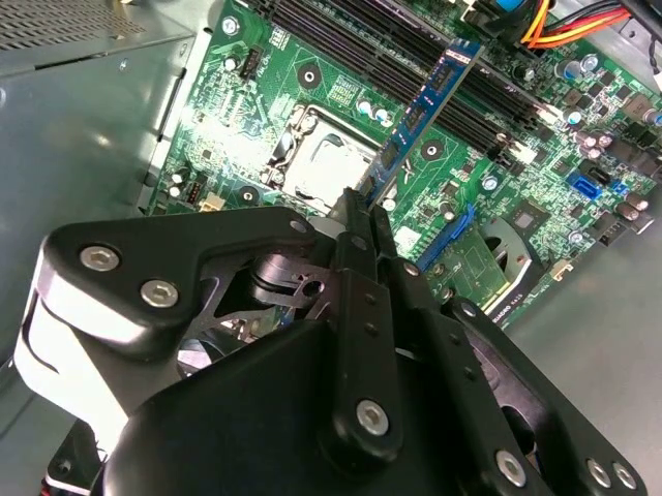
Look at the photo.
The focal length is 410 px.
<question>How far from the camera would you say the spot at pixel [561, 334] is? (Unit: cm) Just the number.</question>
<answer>24.3</answer>
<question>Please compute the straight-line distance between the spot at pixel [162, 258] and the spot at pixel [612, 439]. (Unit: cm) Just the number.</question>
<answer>21.2</answer>
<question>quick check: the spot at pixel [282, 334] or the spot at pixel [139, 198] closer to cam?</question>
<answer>spot at pixel [282, 334]</answer>
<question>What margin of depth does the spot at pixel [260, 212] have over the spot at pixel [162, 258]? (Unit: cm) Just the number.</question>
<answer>3.2</answer>
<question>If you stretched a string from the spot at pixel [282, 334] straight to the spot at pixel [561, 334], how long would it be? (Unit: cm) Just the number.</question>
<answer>21.9</answer>
